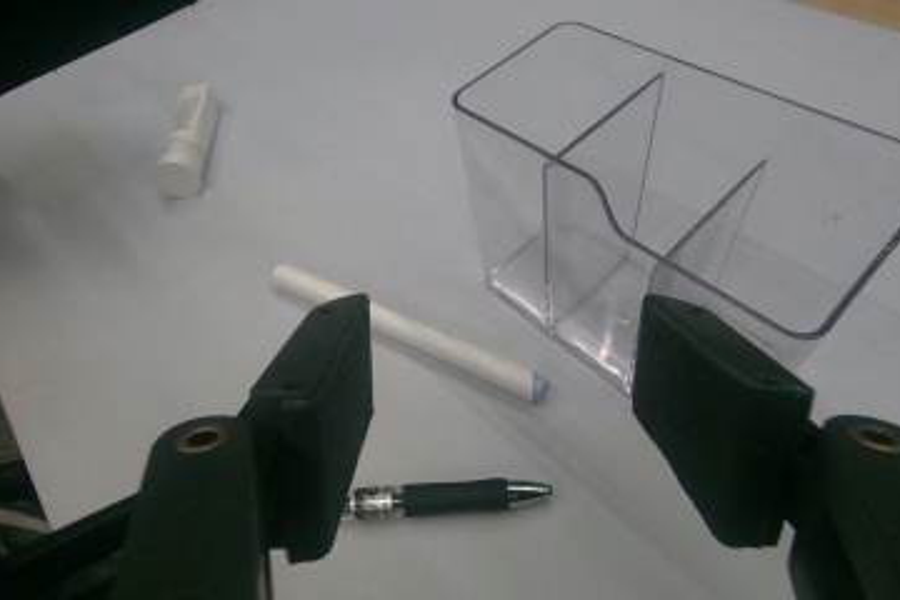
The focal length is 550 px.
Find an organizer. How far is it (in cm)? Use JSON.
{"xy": [671, 183], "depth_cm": 20.8}
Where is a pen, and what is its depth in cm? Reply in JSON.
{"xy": [378, 503], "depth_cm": 19.8}
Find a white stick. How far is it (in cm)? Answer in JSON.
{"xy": [488, 368], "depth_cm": 22.4}
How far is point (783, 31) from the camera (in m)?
0.34
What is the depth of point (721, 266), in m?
0.21
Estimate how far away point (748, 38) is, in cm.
34.5
